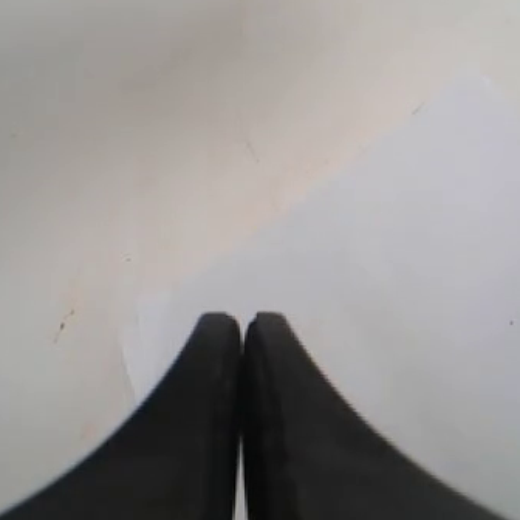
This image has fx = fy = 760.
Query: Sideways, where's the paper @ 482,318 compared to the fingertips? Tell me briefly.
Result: Close to 9.9 centimetres right.
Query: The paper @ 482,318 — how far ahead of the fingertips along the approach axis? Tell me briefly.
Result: Approximately 16.3 centimetres.
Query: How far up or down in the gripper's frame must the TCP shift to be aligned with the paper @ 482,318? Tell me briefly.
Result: You'd move 7.7 centimetres down.
